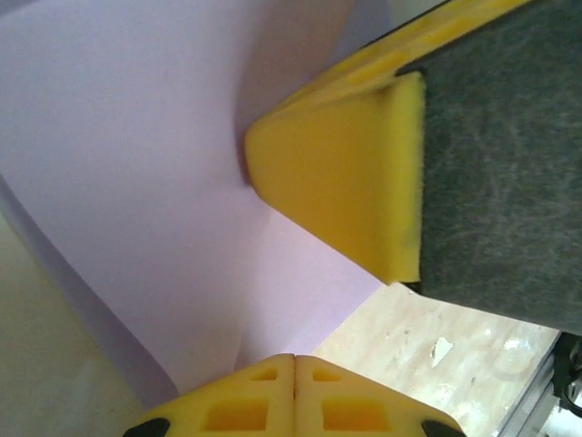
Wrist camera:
* **depth to point (210, 18) (centimeters):** 7.6
* **point (469, 66) depth value (centimeters):** 5.0
* **point (13, 304) range from camera (centimeters):** 6.4
* **point (572, 308) range from camera (centimeters):** 6.4
* **viewer distance to point (454, 374) (centimeters):** 17.6
